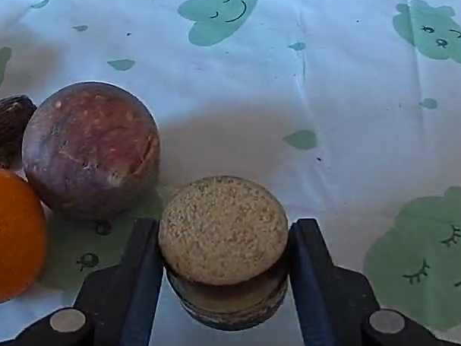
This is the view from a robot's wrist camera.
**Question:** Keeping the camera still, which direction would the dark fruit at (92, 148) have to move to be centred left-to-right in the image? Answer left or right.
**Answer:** right

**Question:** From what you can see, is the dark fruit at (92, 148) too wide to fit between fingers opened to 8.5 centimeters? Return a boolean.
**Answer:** false

